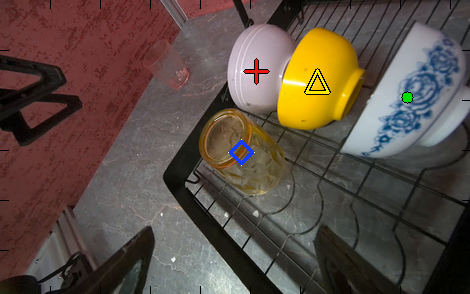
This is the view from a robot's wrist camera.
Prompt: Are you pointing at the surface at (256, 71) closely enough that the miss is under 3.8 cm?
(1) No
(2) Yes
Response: (1)

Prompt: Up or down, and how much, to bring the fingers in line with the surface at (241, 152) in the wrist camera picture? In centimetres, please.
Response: 0.9 cm up

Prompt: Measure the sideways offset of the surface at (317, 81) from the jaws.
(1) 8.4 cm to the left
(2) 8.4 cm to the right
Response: (2)

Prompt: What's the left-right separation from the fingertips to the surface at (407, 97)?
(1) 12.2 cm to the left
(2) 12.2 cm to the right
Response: (2)

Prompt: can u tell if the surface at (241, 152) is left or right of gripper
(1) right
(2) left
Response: (1)

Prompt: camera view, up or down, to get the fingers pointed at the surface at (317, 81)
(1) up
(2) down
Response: (1)

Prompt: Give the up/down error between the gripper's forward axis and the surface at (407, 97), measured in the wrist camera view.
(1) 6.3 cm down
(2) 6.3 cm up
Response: (2)

